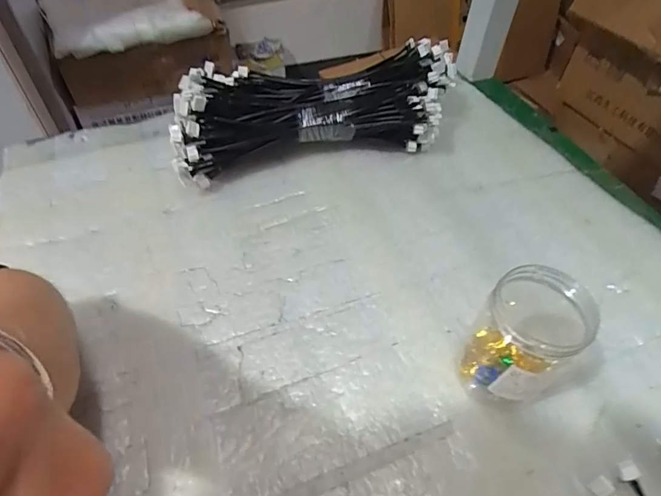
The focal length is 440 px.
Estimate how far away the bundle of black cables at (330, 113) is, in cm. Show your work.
Edge pixels: (169, 131), (454, 83)
Real span ~ 30.6 cm
Span in the image = sqrt((454 - 169)**2 + (131 - 83)**2) = 289 px
Distance from the camera = focal length * real span / span in the image = 440 * 30.6 / 289 = 46.6 cm
